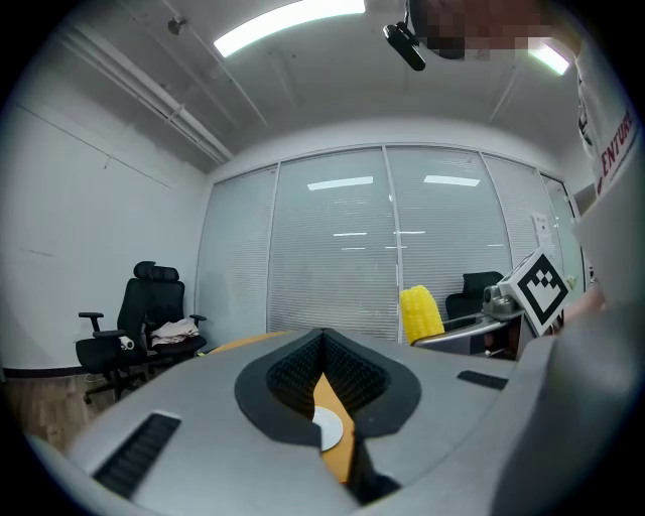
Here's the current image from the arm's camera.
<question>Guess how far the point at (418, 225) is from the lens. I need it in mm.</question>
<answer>1024</answer>
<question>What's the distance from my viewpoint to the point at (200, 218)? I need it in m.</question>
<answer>1.696</answer>
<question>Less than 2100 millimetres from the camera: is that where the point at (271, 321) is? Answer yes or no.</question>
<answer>yes</answer>
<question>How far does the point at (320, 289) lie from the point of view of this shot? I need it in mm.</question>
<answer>1143</answer>
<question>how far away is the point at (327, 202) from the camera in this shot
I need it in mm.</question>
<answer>1254</answer>
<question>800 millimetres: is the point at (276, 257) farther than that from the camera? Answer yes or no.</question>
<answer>yes</answer>
